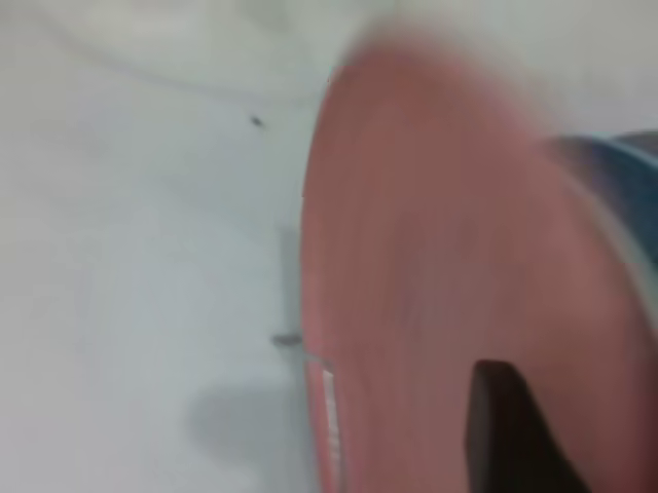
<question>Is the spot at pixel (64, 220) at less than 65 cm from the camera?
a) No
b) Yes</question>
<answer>b)</answer>
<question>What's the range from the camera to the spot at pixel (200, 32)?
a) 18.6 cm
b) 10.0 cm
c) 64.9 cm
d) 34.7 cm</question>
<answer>d)</answer>
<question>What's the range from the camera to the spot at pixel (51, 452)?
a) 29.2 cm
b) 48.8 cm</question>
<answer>a)</answer>
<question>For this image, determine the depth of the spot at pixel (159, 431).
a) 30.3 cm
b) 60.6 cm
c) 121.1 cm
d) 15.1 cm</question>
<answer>a)</answer>
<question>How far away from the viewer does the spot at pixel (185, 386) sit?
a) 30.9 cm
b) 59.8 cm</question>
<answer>a)</answer>
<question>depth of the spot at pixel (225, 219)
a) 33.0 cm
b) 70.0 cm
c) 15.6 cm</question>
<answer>a)</answer>
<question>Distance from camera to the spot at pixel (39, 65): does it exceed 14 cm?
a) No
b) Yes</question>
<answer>b)</answer>
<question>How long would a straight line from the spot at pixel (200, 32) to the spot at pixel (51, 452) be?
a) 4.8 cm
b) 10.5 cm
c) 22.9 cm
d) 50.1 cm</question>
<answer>c)</answer>
